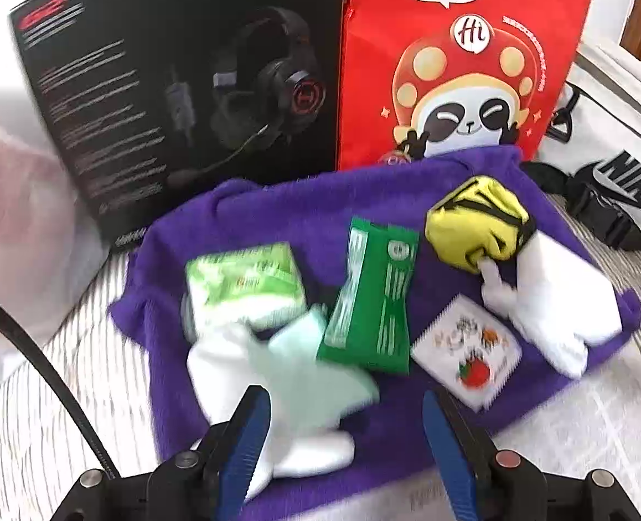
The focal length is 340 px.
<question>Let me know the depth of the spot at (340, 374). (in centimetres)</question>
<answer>About 18.4 centimetres from the camera.</answer>
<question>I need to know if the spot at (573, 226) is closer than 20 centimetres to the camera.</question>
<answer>No.</answer>
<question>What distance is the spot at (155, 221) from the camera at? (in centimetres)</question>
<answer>Approximately 24.0 centimetres.</answer>
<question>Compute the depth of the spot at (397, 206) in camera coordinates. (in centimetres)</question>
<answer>Roughly 28.2 centimetres from the viewpoint.</answer>
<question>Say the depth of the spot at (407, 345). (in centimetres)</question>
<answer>Depth: 20.1 centimetres.</answer>
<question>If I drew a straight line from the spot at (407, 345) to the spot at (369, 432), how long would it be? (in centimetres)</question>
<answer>My estimate is 5.9 centimetres.</answer>
